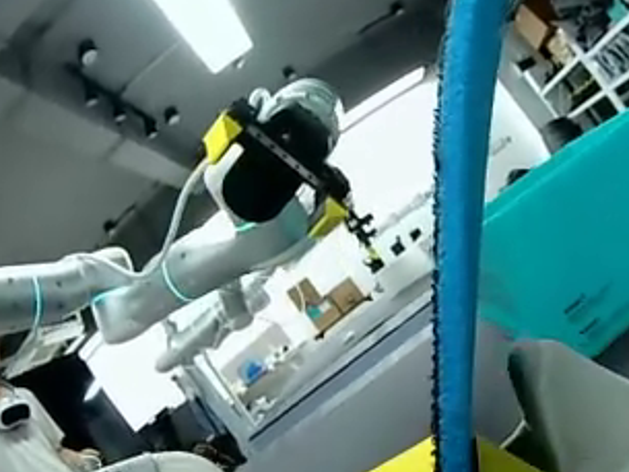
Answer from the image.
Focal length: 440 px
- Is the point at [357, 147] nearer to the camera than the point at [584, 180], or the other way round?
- the point at [584, 180]
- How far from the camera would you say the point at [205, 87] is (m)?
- 4.16m
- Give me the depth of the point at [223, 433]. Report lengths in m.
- 2.26m
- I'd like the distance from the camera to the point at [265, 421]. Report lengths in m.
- 1.29m
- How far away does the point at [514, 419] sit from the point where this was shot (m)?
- 0.29m
